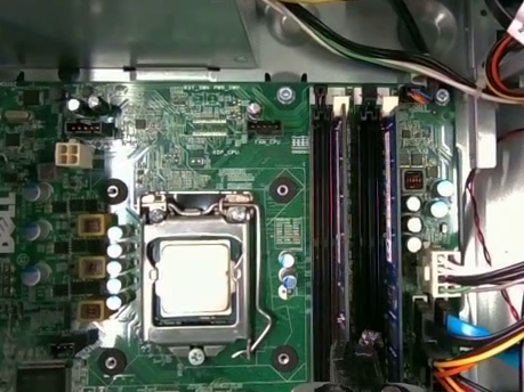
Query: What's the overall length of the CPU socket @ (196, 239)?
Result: 0.066 m
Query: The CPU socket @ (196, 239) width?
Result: 0.046 m
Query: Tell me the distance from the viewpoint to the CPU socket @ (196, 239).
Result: 0.196 m
